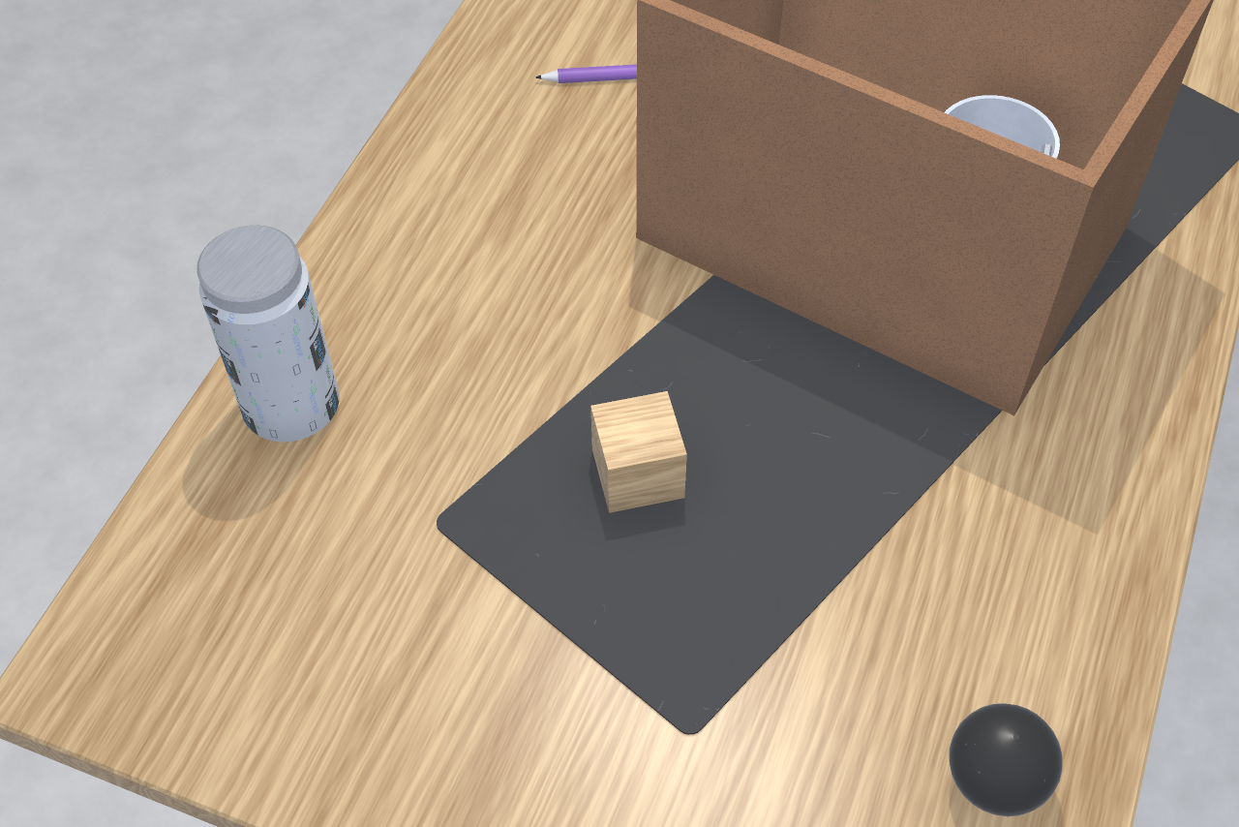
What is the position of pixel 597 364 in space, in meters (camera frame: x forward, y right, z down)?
(1.077, -0.015, -0.034)

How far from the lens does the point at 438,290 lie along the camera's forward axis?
3.663ft

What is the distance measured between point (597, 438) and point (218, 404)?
0.885ft

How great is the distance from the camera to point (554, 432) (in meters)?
1.041

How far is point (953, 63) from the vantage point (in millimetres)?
1111

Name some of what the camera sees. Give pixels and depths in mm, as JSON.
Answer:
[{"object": "ball", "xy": [1005, 759], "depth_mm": 845}]

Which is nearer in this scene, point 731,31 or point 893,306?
point 731,31

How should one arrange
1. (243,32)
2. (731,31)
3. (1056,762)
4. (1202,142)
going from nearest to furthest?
(1056,762) < (731,31) < (1202,142) < (243,32)

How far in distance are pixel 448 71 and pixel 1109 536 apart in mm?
626

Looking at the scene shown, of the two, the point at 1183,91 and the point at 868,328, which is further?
the point at 1183,91

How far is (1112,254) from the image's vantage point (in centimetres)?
113.0

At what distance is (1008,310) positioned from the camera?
0.977 metres

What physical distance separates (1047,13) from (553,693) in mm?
552

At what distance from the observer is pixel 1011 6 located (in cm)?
104.8

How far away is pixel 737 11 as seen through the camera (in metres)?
1.087

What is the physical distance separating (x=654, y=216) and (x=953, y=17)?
9.79 inches

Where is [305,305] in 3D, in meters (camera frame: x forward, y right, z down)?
(0.952, -0.192, -0.066)

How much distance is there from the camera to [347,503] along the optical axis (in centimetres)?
101.2
